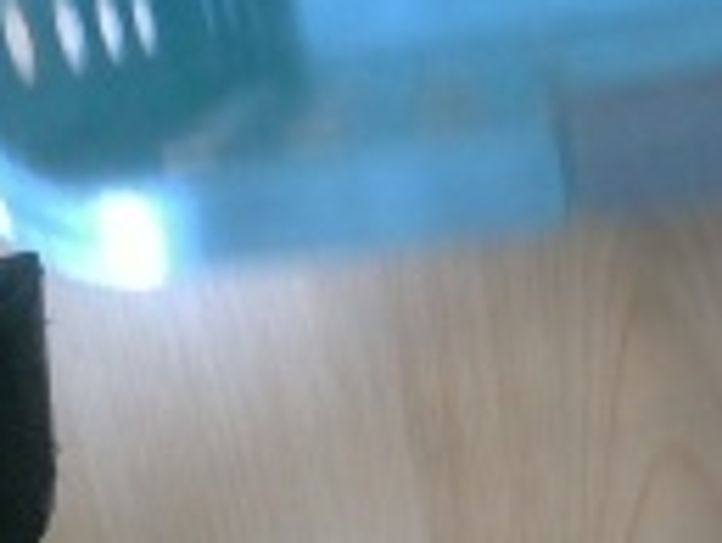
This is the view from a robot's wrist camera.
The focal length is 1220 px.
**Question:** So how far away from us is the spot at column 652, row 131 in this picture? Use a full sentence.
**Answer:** The camera sees the spot at column 652, row 131 at a depth of 12.6 centimetres.

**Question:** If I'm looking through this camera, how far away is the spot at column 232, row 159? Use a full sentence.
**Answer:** The spot at column 232, row 159 has a depth from the camera of 13.8 centimetres.

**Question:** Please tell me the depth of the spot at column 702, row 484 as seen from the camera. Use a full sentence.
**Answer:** From the viewpoint of this photo, the spot at column 702, row 484 is 22.0 centimetres away.

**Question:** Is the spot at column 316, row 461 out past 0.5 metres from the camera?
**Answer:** No

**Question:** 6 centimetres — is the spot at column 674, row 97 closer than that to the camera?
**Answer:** No

